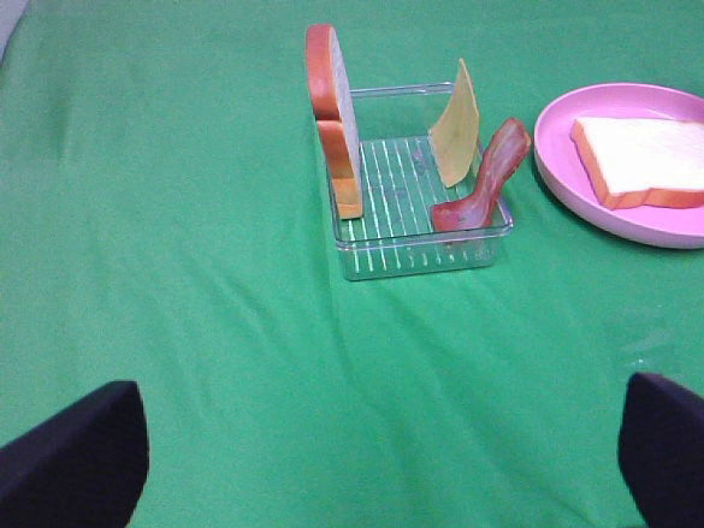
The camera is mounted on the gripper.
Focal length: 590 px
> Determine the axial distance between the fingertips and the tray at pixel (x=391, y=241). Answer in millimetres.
about 313 millimetres
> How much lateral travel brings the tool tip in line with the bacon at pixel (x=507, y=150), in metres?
0.099 metres right
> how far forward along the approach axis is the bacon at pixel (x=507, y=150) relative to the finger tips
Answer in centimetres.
about 34.7 centimetres
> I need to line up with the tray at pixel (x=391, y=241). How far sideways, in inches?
0.4 inches right
